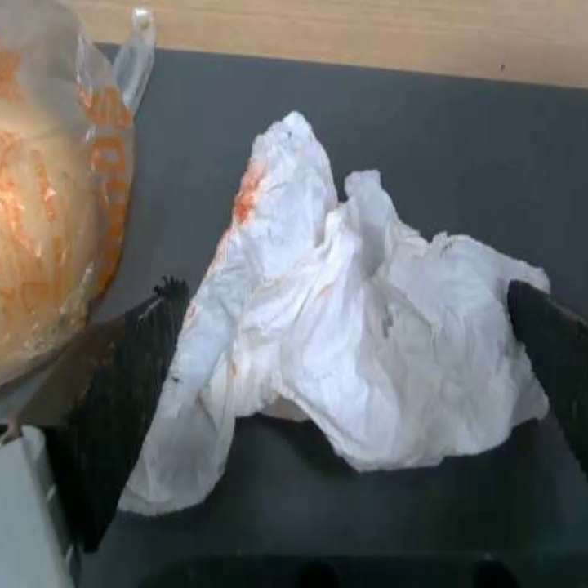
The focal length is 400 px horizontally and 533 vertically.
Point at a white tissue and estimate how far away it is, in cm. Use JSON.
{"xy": [325, 309], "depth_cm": 9.9}
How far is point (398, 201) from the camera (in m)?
0.163
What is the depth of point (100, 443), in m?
0.080
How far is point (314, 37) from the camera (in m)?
0.229
